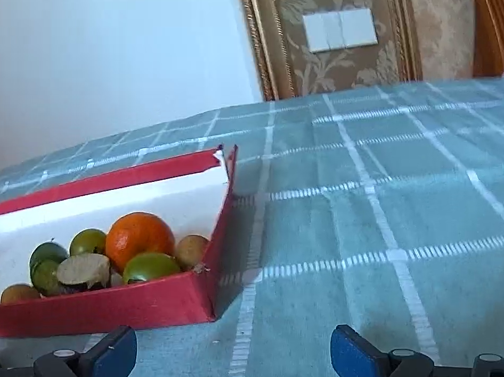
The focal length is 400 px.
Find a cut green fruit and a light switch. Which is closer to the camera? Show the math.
Cut green fruit: at (147, 265), depth ≈ 21.9 cm
Light switch: at (358, 25), depth ≈ 80.2 cm
Compare the depths: 21.9 < 80.2
Answer: cut green fruit
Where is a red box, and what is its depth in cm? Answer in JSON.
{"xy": [189, 191], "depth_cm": 36.6}
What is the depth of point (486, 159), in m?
0.304
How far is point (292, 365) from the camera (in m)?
0.173
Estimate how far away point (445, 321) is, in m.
0.171
